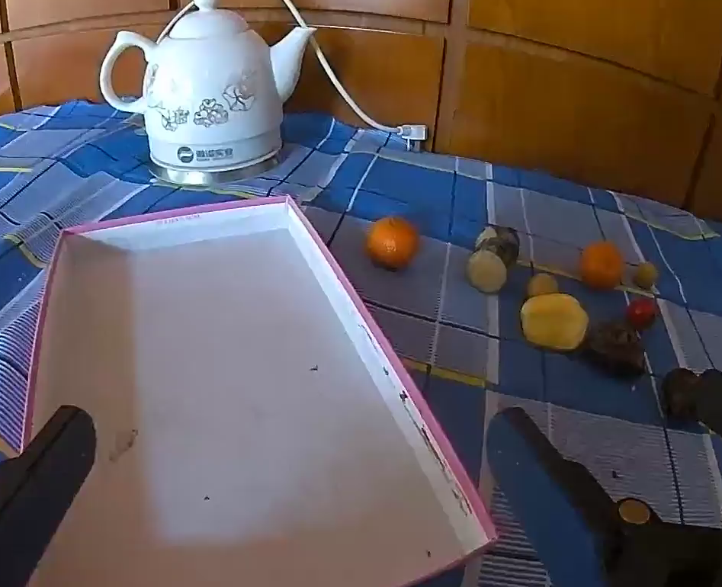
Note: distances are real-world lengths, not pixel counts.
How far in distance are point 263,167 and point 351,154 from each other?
112 millimetres

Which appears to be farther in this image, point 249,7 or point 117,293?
point 249,7

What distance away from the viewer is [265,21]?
535mm

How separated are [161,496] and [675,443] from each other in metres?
0.310

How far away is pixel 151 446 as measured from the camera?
21.1 centimetres

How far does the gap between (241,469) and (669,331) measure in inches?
14.09

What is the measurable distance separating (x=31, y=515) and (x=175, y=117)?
16.59 inches

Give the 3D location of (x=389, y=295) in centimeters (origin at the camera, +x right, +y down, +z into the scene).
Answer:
(2.1, 0.1, 33.6)

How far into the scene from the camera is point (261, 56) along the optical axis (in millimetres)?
418

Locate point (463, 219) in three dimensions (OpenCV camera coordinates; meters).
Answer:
(0.099, -0.069, 0.438)

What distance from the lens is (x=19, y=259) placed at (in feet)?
1.007

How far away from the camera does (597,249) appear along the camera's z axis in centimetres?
37.0

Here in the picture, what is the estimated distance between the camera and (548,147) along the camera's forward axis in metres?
0.568

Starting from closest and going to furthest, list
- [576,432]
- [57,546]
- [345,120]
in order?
[57,546] < [576,432] < [345,120]

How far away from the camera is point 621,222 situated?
48.6 cm

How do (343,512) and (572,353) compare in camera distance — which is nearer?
(343,512)

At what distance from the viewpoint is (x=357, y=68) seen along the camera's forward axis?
558 millimetres

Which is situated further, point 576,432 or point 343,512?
point 576,432

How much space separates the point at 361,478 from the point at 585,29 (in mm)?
555

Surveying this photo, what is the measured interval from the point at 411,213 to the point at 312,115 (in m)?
0.263

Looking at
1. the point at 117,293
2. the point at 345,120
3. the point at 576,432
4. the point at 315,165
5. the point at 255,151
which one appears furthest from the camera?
the point at 345,120

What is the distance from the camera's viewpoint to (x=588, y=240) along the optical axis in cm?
44.5

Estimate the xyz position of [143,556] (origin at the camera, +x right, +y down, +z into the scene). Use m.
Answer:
(-0.089, 0.117, 0.165)
